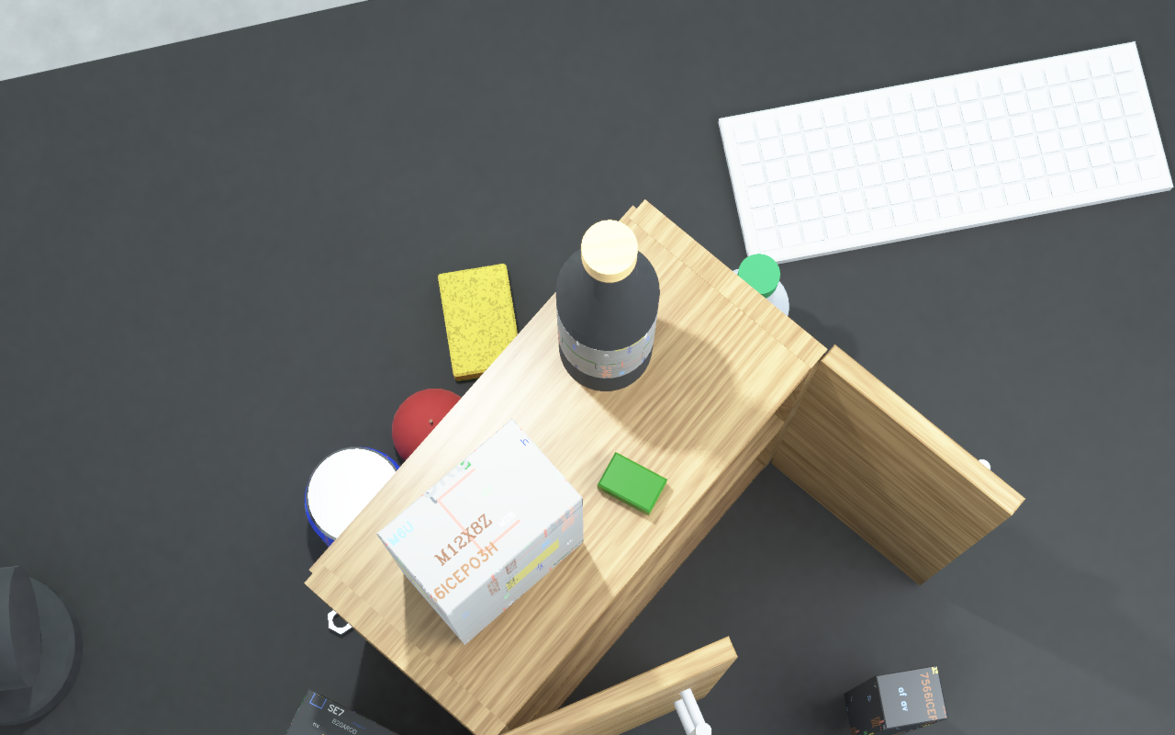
> Order the spot at pixel x=314, y=488 and the block located at x=632, y=483 by distance to the camera: which is closest?
[A] the spot at pixel x=314, y=488
[B] the block located at x=632, y=483
B
> hey which is further back, the spot at pixel x=224, y=27 or the bottle located at x=607, y=309
[A] the bottle located at x=607, y=309
[B] the spot at pixel x=224, y=27
B
> which is nearer, the box located at x=486, y=531 or the spot at pixel x=161, y=595
[A] the spot at pixel x=161, y=595
[B] the box located at x=486, y=531
B
